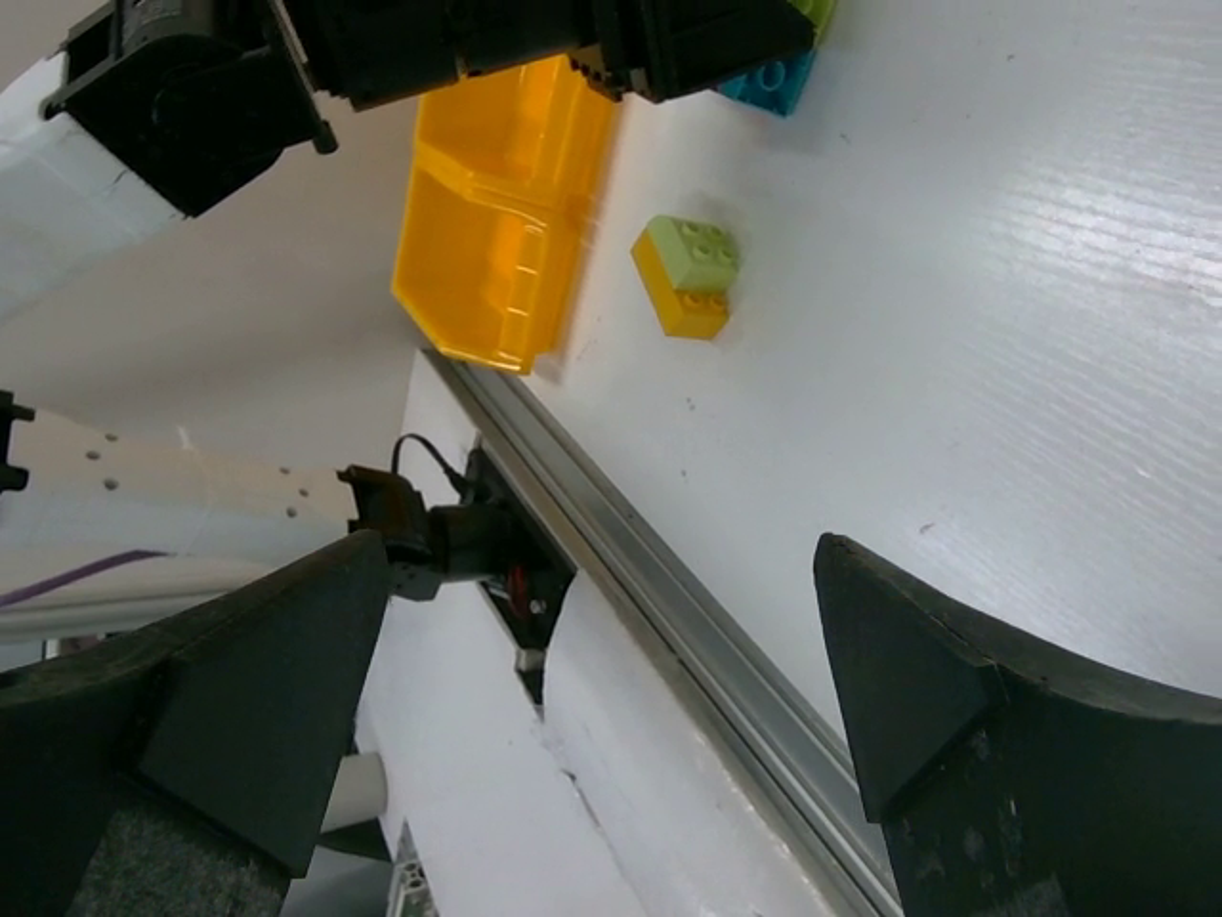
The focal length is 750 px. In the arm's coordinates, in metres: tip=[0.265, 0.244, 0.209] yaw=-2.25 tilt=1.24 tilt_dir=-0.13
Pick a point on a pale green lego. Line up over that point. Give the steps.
Pale green lego: at (697, 253)
Spot straight below the gripper: (1084, 531)
Offset right in the picture ≈ -0.167 m
Offset up in the picture ≈ 0.138 m
Picture right, in the arm's axes = (cos(yaw), sin(yaw)) = (cos(-2.25), sin(-2.25)) = (-0.628, -0.778)
Picture up, in the arm's axes = (-sin(yaw), cos(yaw)) = (0.778, -0.628)
Move = offset right × picture right + offset up × picture up = -0.167 × (-0.628, -0.778) + 0.138 × (0.778, -0.628) = (0.212, 0.043) m
Goal = tip + move = (0.265, 0.244) + (0.212, 0.043) = (0.477, 0.287) m
Length of the move = √(0.212² + 0.043²) = 0.216 m
Already lined up (within 0.02 m)? 0.216 ≥ 0.02, so no
